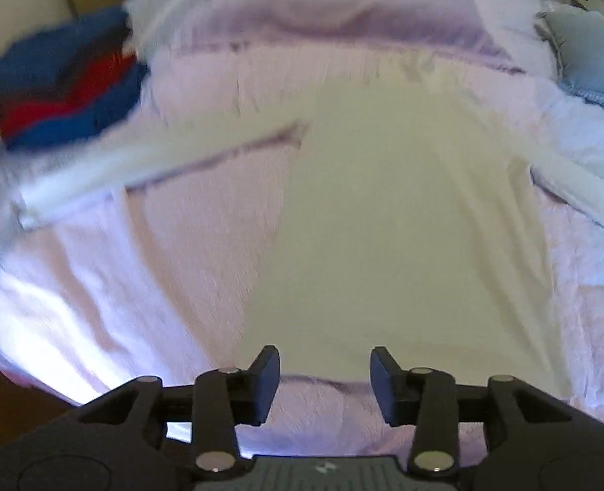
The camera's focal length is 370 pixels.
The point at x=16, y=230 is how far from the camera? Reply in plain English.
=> 45.5 centimetres from the camera.
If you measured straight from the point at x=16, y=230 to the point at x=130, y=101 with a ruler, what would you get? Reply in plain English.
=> Close to 30.4 centimetres.
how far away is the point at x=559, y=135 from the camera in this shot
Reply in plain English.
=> I'd estimate 54.6 centimetres.
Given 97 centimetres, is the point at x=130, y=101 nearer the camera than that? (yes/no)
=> yes
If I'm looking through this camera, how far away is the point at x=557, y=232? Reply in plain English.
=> It's 43.1 centimetres away.
